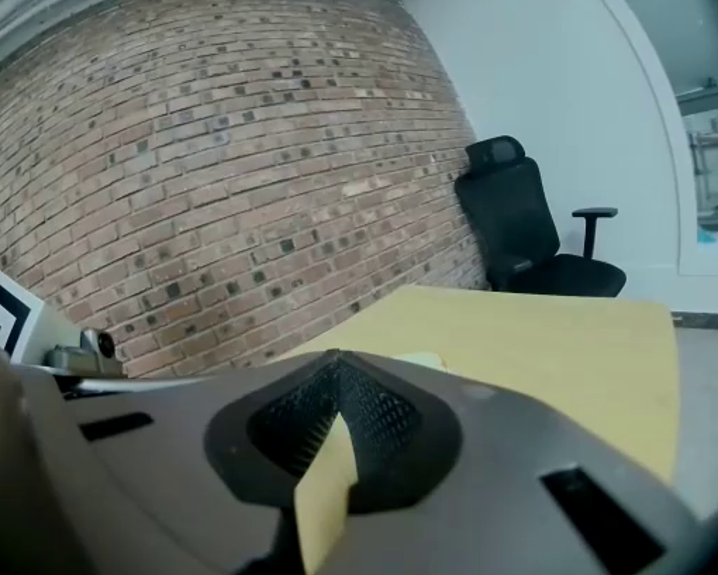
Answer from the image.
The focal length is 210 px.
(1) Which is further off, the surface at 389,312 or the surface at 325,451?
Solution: The surface at 389,312.
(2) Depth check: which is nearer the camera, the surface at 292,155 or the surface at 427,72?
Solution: The surface at 292,155.
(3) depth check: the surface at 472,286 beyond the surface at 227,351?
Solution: Yep.
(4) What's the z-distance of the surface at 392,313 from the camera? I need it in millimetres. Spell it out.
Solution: Five hundred thirty-two millimetres.
